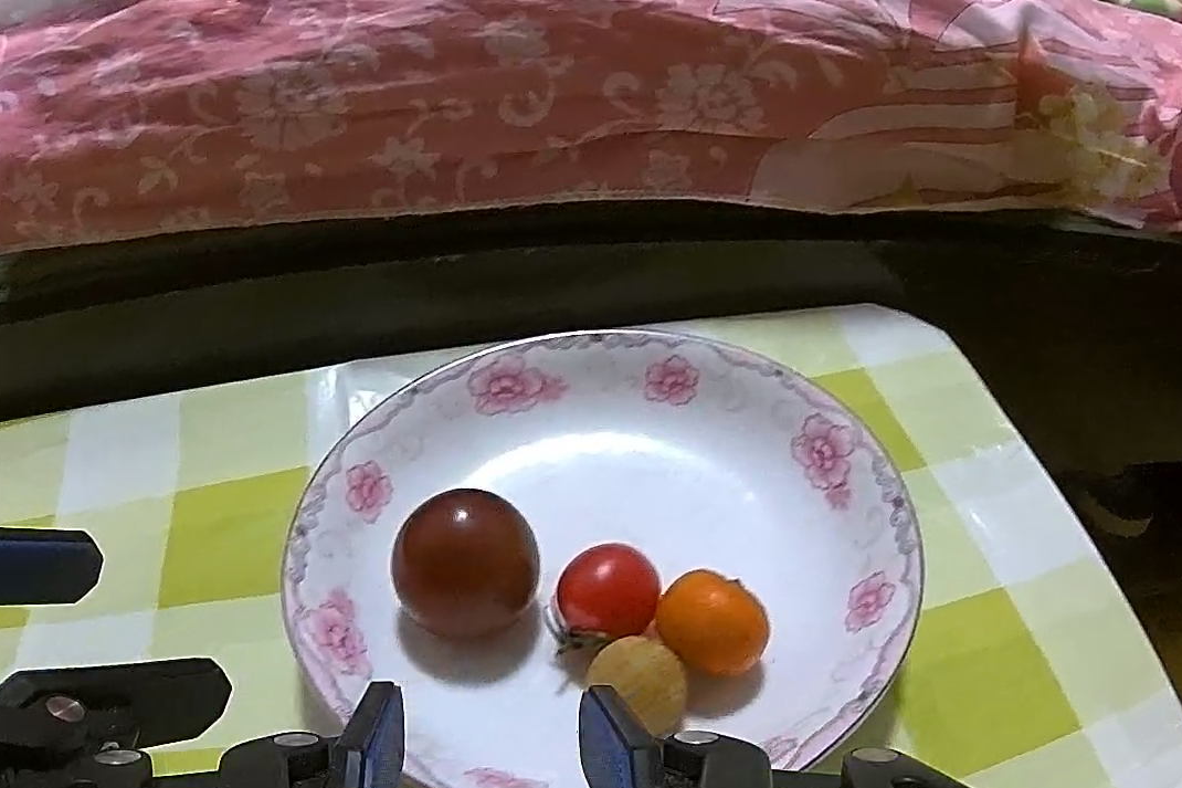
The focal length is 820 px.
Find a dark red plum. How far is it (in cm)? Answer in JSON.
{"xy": [466, 564], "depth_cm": 21.8}
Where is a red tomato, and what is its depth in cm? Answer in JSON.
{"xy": [607, 591], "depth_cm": 21.7}
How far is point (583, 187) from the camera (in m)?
0.302
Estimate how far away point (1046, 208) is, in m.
0.310
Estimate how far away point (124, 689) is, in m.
0.143
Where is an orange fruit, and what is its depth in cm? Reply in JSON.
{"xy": [711, 622], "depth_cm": 20.1}
